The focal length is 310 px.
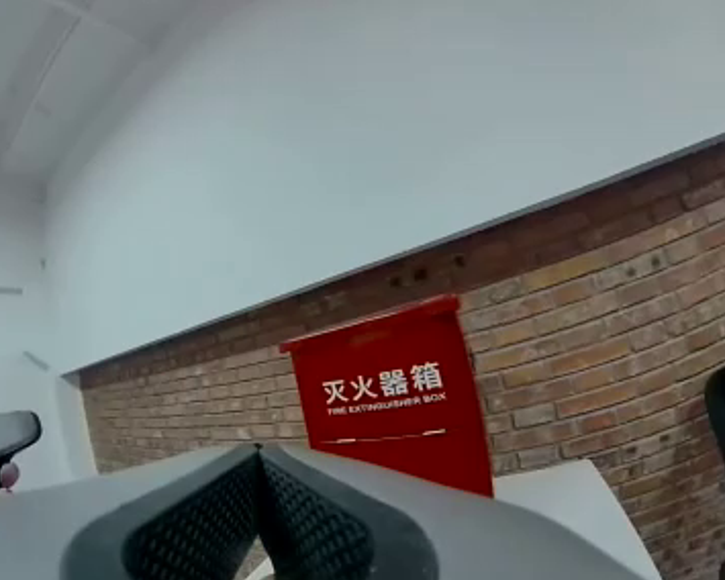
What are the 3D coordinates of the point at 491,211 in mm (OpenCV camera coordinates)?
(332, -194, 791)

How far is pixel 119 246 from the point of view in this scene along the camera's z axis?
48.94 inches

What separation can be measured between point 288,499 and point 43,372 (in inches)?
102.43

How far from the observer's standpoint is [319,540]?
0.244 feet

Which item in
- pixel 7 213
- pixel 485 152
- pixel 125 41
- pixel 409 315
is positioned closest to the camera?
pixel 409 315

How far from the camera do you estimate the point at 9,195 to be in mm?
1358

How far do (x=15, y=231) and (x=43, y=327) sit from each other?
843 millimetres

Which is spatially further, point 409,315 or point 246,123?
point 246,123

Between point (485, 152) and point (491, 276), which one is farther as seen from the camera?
point (491, 276)

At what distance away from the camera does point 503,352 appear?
0.91 meters

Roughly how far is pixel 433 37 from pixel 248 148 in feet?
2.40

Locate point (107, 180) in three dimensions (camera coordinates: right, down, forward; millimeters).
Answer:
(-1430, -650, 1310)

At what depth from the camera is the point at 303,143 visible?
3.115ft

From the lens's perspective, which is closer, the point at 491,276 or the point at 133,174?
the point at 491,276

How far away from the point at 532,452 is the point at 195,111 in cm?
179.4

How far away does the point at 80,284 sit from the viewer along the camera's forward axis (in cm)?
137.2

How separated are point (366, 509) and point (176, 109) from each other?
165.1 centimetres

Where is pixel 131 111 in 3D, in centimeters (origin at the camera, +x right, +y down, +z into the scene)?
(-124.9, -105.1, 126.9)

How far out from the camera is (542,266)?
2.873 ft

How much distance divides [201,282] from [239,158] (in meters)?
0.51

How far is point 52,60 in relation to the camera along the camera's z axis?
0.91m

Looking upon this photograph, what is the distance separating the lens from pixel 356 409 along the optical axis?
0.57 meters

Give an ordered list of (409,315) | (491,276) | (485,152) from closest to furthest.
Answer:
(409,315)
(485,152)
(491,276)
